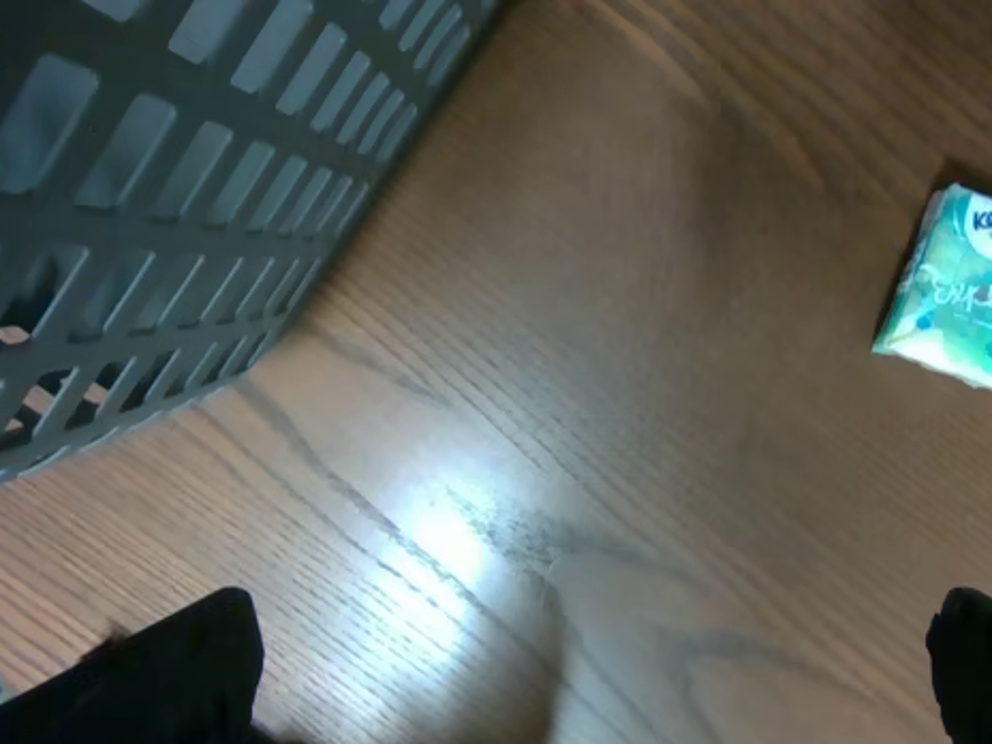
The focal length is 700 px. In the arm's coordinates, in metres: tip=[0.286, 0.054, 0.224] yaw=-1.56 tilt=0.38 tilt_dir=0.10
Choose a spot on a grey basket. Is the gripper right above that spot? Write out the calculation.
Grey basket: at (152, 142)
Spot straight below the gripper: (604, 419)
Gap right in the image: about -0.100 m
Gap up in the image: about 0.083 m
Image right, in the arm's axes = (cos(yaw), sin(yaw)) = (cos(-1.56), sin(-1.56)) = (0.011, -1.000)
Image up, in the arm's axes = (-sin(yaw), cos(yaw)) = (1.000, 0.011)
Move = gap right * image right + gap up * image up = -0.100 * (0.011, -1.000) + 0.083 * (1.000, 0.011) = (0.082, 0.101) m
Target = tip + move = (0.286, 0.054) + (0.082, 0.101) = (0.368, 0.155) m
Length of the move = sqrt(0.082^2 + 0.101^2) = 0.130 m
Lined up (within 0.02 m)? 0.130 >= 0.02, so no
